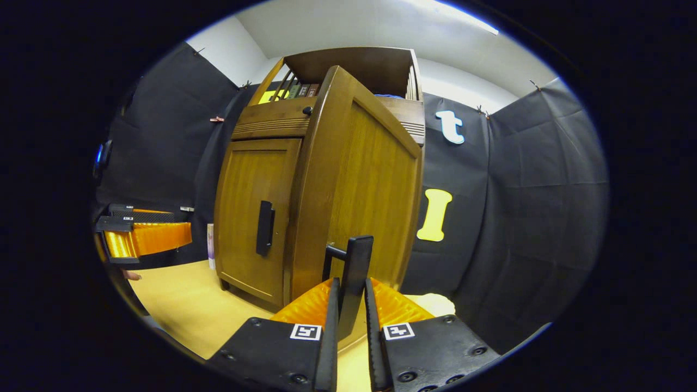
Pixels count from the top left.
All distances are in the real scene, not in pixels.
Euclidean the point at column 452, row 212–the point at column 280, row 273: 91 centimeters
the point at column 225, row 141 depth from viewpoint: 86 centimeters
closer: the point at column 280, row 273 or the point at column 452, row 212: The point at column 280, row 273
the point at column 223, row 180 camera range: 41 centimeters
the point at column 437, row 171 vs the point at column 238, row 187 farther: The point at column 437, row 171
